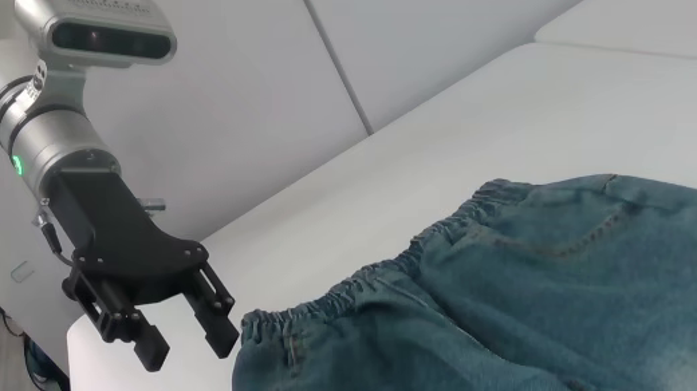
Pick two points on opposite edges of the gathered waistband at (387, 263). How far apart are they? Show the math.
Physical span ≈ 24.0 cm
Opposite edges: (246, 341), (532, 185)
Span in pixels = √((532 - 246)² + (341 - 185)²) = 326 px
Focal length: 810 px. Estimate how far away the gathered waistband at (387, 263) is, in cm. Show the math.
Depth = focal length · physical span / span in pixels = 810 · 24.0 / 326 = 59.6 cm
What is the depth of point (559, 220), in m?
0.553
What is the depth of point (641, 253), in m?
0.483
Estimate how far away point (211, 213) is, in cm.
89.9
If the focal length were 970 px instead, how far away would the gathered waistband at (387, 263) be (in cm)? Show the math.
Depth = focal length · physical span / span in pixels = 970 · 24.0 / 326 = 71.4 cm
